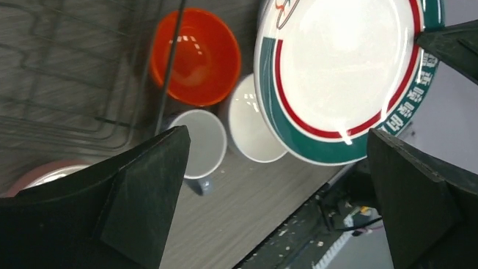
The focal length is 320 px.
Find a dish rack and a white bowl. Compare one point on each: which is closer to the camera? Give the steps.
Dish rack: at (67, 100), depth ≈ 31.5 cm
White bowl: at (255, 144), depth ≈ 41.1 cm
Comparison: 31.5 < 41.1
Closer: dish rack
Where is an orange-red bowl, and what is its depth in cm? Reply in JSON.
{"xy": [207, 58], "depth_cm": 39.7}
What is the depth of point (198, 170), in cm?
31.9
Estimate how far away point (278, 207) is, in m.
0.50
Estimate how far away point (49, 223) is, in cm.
6.1
